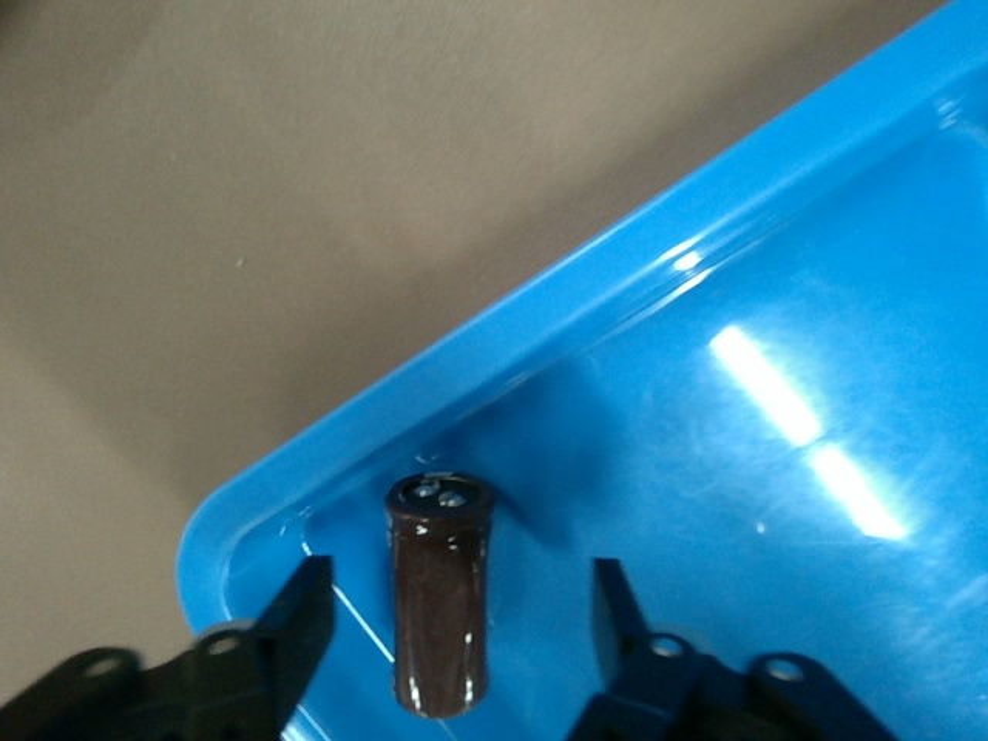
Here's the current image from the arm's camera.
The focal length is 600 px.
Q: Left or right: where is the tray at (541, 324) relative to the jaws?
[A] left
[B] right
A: B
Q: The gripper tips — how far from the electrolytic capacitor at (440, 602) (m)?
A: 0.012m
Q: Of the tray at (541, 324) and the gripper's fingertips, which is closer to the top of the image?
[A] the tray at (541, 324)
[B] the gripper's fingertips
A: A
